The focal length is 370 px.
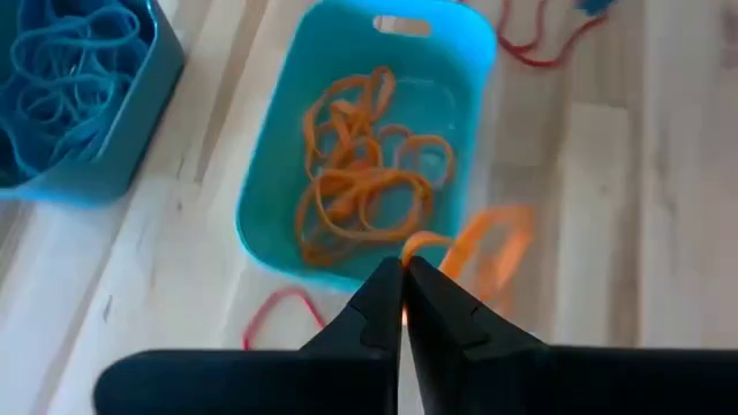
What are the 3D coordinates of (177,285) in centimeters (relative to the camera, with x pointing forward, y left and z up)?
(22.4, 11.7, -4.5)

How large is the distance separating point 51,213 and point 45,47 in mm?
106

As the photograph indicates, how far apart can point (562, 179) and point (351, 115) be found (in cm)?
13.1

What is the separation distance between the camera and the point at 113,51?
0.24 m

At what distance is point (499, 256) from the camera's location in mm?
211

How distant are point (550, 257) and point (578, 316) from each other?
3.4cm

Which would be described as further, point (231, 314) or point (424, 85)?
point (424, 85)

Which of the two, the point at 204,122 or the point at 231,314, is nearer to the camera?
the point at 231,314

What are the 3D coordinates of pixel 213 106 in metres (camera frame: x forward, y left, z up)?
(0.257, 0.109, 0.072)

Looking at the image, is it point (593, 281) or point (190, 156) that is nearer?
point (593, 281)

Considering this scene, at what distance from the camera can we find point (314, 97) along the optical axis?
220 millimetres

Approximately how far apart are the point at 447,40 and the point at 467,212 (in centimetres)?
9.8

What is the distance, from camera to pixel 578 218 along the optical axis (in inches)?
8.43

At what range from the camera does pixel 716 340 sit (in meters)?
0.19

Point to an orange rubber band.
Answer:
(479, 240)

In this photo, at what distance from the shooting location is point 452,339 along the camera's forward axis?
6.3cm

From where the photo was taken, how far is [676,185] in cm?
21.4

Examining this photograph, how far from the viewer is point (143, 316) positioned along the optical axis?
220 mm
